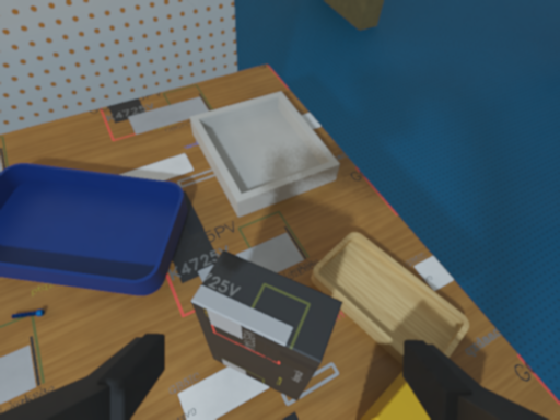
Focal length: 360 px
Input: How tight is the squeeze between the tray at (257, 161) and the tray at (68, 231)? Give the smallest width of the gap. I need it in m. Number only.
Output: 0.043
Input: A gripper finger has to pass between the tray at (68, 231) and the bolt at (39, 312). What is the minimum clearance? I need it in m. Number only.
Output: 0.023
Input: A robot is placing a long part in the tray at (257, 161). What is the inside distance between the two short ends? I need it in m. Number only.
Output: 0.122
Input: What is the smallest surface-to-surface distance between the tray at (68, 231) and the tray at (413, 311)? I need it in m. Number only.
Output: 0.133
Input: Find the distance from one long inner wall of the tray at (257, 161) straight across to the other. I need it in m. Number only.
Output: 0.105
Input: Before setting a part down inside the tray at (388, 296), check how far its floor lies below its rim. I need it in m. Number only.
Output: 0.010
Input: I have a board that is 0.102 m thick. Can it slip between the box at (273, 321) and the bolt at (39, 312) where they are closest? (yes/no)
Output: yes
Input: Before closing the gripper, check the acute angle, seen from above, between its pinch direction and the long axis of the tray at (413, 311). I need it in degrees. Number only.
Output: 43
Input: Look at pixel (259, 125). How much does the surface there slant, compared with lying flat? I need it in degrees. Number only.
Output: 0
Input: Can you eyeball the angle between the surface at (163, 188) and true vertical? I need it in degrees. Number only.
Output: 1
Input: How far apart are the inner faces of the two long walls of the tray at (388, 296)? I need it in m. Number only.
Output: 0.058
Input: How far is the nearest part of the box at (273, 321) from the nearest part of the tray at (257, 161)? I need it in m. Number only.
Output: 0.108
